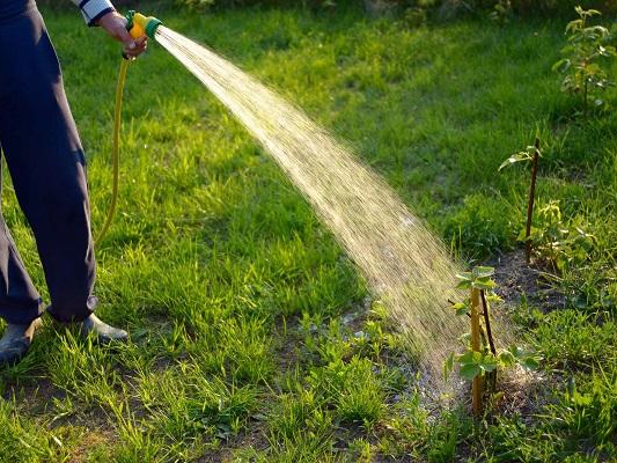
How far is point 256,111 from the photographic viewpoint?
3.63m

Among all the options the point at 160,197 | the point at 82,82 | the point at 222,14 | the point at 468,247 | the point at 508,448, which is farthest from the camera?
the point at 222,14

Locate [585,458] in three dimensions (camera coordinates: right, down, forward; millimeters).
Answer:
(815, 670, 2506)

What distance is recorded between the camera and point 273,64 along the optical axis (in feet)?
19.0

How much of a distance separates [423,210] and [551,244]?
77 centimetres

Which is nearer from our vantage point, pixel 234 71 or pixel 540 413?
pixel 540 413

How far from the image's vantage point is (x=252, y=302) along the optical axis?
344 cm

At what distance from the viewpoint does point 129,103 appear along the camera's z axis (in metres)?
5.44

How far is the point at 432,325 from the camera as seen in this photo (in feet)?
10.3

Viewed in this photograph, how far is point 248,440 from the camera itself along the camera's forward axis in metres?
2.82

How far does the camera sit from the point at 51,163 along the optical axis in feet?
9.39

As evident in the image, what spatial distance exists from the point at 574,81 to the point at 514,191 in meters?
0.87

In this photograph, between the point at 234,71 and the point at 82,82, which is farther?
the point at 82,82

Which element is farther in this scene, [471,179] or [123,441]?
[471,179]

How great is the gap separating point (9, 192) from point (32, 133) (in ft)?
6.11

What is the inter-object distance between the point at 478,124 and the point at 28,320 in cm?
264

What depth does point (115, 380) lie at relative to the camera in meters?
3.10

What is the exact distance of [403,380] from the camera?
117 inches

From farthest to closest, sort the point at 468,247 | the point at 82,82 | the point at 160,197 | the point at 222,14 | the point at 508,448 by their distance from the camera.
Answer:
the point at 222,14 → the point at 82,82 → the point at 160,197 → the point at 468,247 → the point at 508,448

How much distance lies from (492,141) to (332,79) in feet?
5.04

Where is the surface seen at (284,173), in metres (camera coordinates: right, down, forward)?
(-0.13, -0.31, 4.42)

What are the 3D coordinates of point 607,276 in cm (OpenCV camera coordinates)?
(115, 17, 328)

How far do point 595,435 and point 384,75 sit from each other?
134 inches
